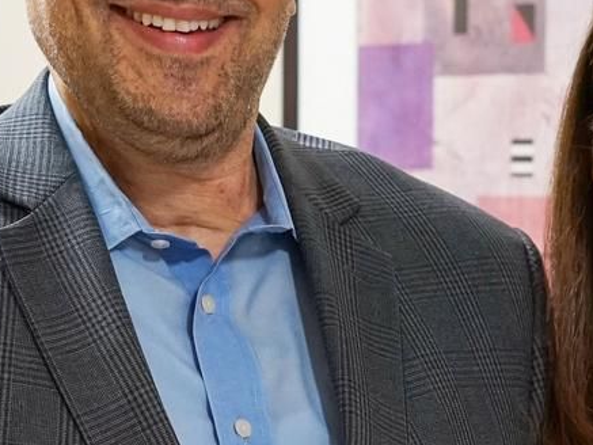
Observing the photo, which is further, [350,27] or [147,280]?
[350,27]

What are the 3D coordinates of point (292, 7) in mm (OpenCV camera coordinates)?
(-4, -202, 1524)

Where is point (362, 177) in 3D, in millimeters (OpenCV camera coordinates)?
(68, -47, 1682)

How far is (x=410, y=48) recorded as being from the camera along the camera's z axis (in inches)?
84.6

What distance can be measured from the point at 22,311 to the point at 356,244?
1.17 ft

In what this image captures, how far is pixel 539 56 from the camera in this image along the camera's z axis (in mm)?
2052

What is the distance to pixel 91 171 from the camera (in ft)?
4.83

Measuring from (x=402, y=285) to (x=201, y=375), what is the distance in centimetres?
25

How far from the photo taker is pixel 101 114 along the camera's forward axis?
4.76ft

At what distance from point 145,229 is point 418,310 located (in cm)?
29

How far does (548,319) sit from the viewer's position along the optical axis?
1.68 meters

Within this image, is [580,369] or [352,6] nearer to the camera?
[580,369]

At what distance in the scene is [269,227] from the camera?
152 cm

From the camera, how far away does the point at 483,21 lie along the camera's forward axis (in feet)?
6.84

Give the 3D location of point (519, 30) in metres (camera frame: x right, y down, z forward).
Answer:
(0.28, -0.24, 2.06)

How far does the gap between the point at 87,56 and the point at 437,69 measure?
793mm

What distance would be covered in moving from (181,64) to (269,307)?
25 cm

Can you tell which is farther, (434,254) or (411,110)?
(411,110)

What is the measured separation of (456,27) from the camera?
2107 millimetres

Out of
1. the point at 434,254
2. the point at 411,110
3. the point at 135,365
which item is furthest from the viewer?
the point at 411,110

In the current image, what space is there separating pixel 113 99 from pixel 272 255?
23 centimetres

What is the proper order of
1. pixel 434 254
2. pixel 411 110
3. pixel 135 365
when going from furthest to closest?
pixel 411 110, pixel 434 254, pixel 135 365

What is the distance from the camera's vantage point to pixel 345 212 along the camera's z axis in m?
1.59
